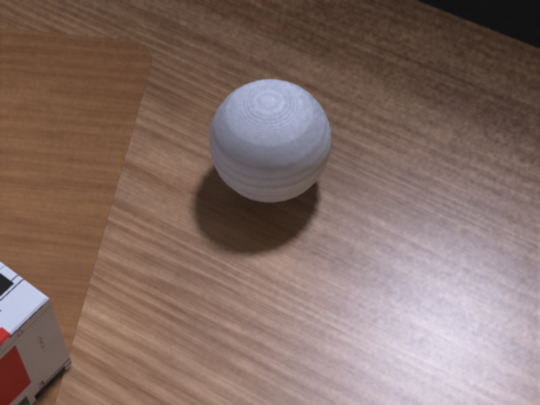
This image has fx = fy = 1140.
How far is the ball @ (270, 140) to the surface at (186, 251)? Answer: Approximately 69mm.
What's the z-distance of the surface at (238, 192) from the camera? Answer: Approximately 524mm.
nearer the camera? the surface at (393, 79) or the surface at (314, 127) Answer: The surface at (314, 127).
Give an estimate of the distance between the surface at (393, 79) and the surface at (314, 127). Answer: Approximately 94mm.
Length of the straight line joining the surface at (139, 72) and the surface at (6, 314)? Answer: Approximately 189mm.
